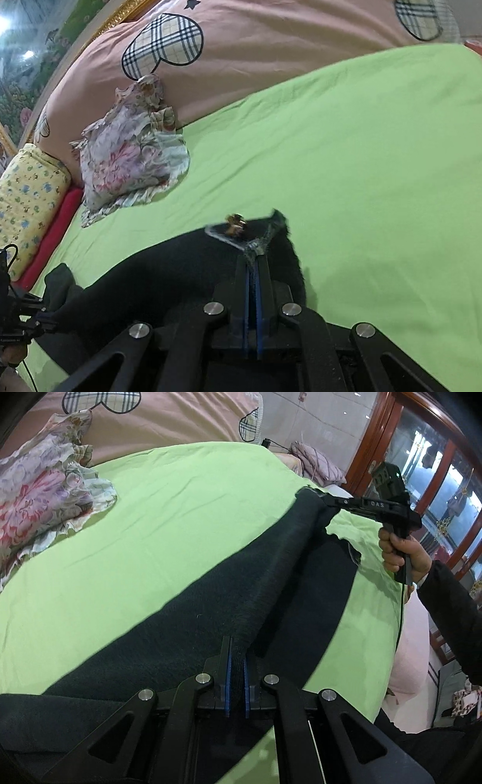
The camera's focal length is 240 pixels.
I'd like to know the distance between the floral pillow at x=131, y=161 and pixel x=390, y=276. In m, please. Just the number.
0.522

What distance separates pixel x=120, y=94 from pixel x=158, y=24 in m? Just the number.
0.195

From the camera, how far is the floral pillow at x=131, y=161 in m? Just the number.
0.499

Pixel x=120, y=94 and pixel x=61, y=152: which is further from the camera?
pixel x=61, y=152

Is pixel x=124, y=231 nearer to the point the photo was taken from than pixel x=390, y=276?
No

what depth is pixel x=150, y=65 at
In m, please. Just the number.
0.461

